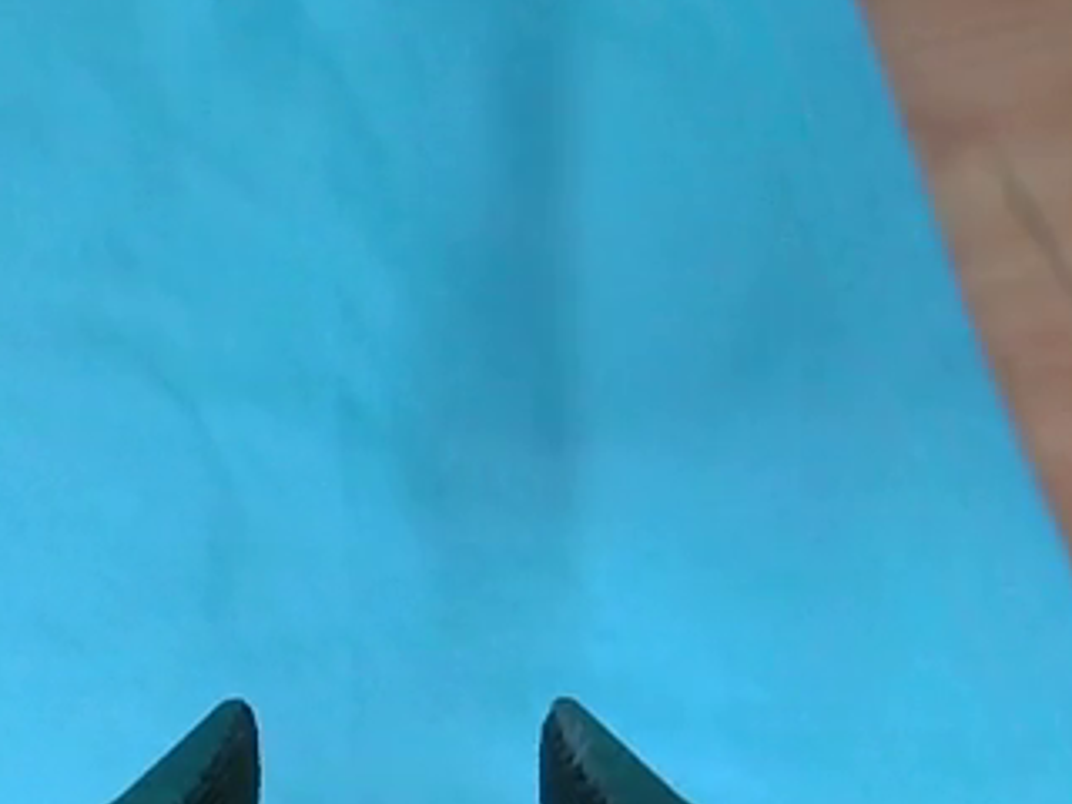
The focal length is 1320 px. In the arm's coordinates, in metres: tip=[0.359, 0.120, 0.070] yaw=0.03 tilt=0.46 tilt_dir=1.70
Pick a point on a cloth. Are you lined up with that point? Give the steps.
Cloth: at (18, 266)
Where the gripper would land: (430, 538)
Offset right in the picture ≈ -0.060 m
Offset up in the picture ≈ 0.042 m
Picture right, in the arm's axes = (cos(yaw), sin(yaw)) = (cos(0.03), sin(0.03)) = (1.000, 0.030)
Picture up, in the arm's axes = (-sin(yaw), cos(yaw)) = (-0.030, 1.000)
Move = offset right · picture right + offset up · picture up = -0.060 · (1.000, 0.030) + 0.042 · (-0.030, 1.000) = (-0.061, 0.040) m
Target = tip + move = (0.359, 0.120) + (-0.061, 0.040) = (0.298, 0.160) m
Length of the move = √((-0.061)² + 0.040²) = 0.073 m
Lined up (within 0.02 m)? 0.073 ≥ 0.02, so no
